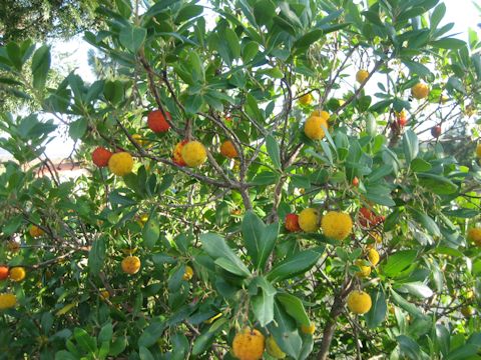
what depth is the green leaf located at [259, 238] at 552 mm
Distance, the yellow fruit located at [337, 225] to the green leaf located at [259, 238]? 69 mm
Work out how far the yellow fruit located at [337, 225] is from the camera's viewpoint. 582 mm
what is distance of the spot at pixel [17, 200] to the camera 768 mm
How far away from the viewer does the spot at pixel [82, 109] sit? 659 mm
What is the true 3D distance from the spot at pixel [82, 109] to the spot at pixel [215, 38]? 136 mm
